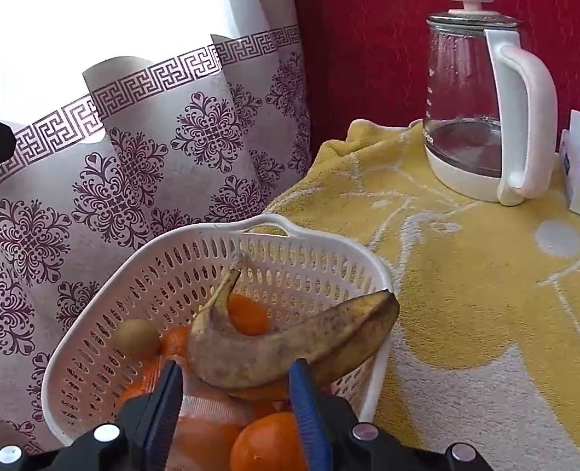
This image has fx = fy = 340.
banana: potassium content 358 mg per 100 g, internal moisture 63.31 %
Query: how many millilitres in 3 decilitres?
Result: 300 millilitres
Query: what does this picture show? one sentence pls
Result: A gripper is positioned over a white basket of fruit beside a yellow patterned cloth with a glass kettle on it.
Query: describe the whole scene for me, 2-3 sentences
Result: A white perforated basket holds a browning banana, some orange fruit and a small brown round fruit, with dark gripper fingers reaching in from the bottom of the view. To the right, a glass kettle with a white handle stands on a yellow and whitish patterned cloth. Behind are a white curtain with dark purple ornaments and a deep red backdrop.
Query: camera to the yellow cloth located at (512, 360) distance pls
Use m. A rough figure will do.
Result: Its depth is about 0.17 m.
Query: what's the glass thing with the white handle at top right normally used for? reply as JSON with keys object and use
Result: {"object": "kettle", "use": "boiling water"}
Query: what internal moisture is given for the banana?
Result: The banana's internal moisture is given as 63.31 %.
